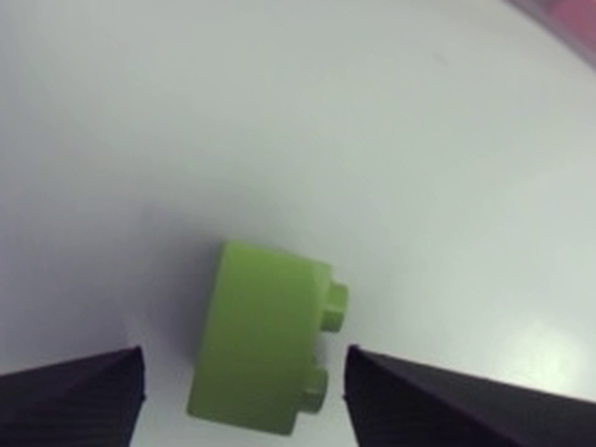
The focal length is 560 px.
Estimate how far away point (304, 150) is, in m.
0.125
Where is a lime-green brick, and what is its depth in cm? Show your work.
Pixel: (262, 335)
Endpoints: (204, 326), (321, 353)
Apparent size = √((321 − 204)² + (353 − 326)²) = 120 px
True size ≈ 2.1 cm
Depth = focal length × true size ÷ apparent size = 560 × 2.1 ÷ 120 = 9.8 cm
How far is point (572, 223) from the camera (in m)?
0.125
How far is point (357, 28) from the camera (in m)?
0.126
